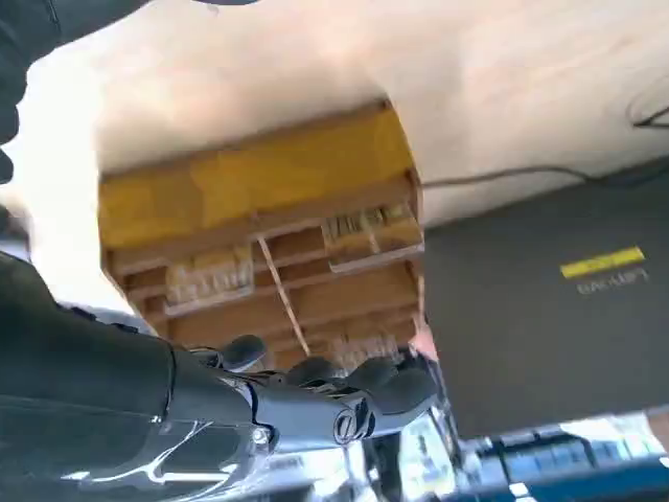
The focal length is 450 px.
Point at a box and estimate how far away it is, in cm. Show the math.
Position in the image: (260, 199)
Opposite edges: (124, 291), (419, 212)
Span in pixels = sqrt((419 - 124)^2 + (291 - 212)^2) = 305 px
True span: about 20.5 cm
Distance from the camera = focal length * true span / span in pixels = 450 * 20.5 / 305 = 30.2 cm
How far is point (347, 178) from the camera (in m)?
0.284
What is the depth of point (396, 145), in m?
0.286
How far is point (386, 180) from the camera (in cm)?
28.1
